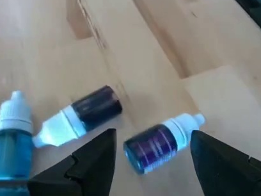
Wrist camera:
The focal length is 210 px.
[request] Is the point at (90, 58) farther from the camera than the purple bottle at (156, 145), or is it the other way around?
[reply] The point at (90, 58).
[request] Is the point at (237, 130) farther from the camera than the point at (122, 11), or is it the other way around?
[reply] The point at (122, 11).
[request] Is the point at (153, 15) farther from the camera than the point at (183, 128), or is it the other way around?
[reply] The point at (153, 15).
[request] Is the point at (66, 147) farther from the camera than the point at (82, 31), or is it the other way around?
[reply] The point at (82, 31).
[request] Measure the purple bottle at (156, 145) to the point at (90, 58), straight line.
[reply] 9.8 cm.
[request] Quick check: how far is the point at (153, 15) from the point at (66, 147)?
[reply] 15.7 cm.
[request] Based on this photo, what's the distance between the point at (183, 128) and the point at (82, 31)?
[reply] 13.0 cm.
